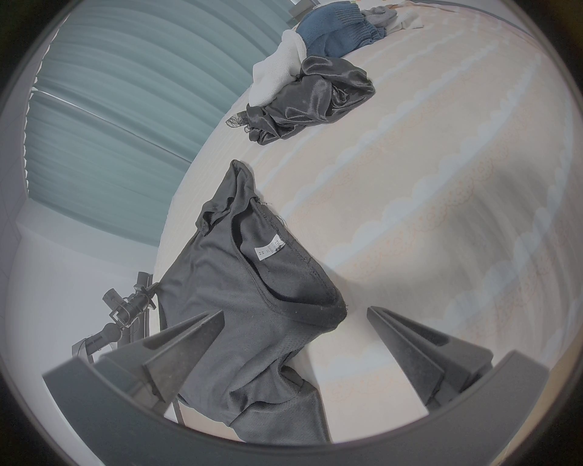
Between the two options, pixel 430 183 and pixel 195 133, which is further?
pixel 195 133

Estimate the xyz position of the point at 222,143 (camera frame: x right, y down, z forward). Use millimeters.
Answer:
(-264, -340, 524)

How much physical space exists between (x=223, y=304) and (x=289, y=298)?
105mm

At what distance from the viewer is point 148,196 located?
1.43m

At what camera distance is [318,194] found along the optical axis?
150 mm

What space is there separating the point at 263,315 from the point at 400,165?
0.576 feet

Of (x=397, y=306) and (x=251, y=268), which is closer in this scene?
(x=397, y=306)

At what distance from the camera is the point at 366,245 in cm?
10.7

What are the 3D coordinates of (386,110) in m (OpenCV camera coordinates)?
(0.100, -0.127, 0.123)

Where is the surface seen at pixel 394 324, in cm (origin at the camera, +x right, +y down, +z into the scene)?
(5.0, 4.4, 6.1)

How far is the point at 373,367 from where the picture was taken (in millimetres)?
75

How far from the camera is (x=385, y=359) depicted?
7.3cm

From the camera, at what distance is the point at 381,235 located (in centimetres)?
10.2

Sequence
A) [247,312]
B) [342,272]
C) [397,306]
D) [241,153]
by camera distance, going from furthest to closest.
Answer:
[241,153] > [247,312] > [342,272] > [397,306]

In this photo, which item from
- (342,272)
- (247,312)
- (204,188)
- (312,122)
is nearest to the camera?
(342,272)

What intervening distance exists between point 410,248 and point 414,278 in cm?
1.9

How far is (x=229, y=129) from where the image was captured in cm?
53.9

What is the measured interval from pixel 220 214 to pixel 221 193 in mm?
48

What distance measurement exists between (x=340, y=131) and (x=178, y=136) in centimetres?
165.2

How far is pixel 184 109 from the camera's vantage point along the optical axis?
959mm

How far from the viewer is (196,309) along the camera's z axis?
0.22 m

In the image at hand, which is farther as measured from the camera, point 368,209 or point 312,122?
point 312,122

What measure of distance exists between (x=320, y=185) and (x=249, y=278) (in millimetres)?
123
